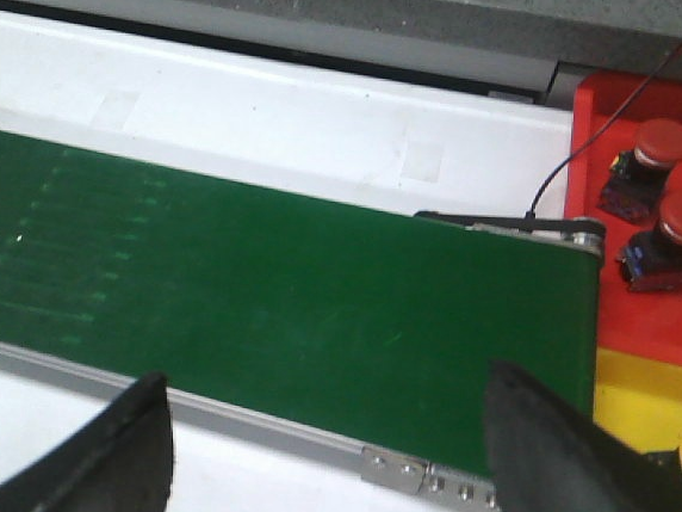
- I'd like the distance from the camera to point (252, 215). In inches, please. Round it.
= 15
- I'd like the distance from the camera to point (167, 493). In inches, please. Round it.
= 4
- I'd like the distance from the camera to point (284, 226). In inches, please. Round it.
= 15
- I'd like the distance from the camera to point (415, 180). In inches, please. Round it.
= 19
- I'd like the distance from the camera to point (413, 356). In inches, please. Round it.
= 13
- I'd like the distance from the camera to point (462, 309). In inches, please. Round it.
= 13
